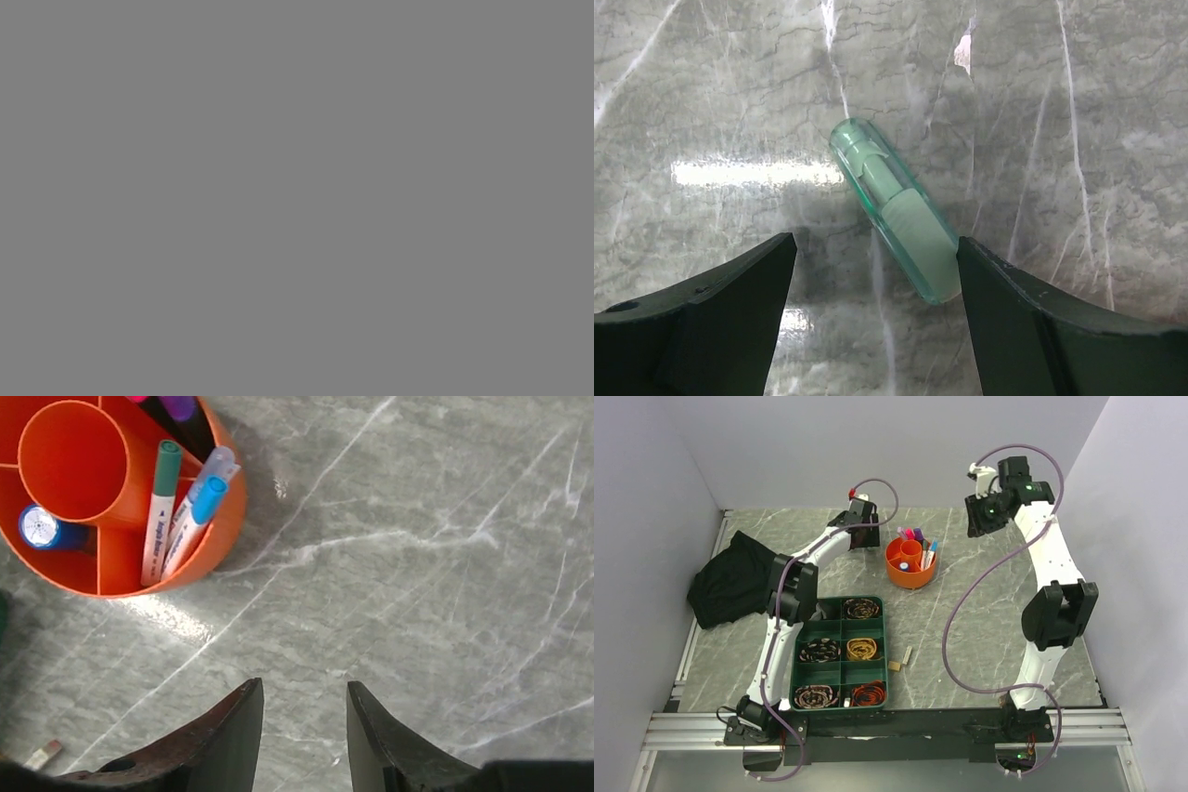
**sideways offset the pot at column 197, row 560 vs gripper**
70 mm left

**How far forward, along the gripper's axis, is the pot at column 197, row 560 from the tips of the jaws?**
123 mm

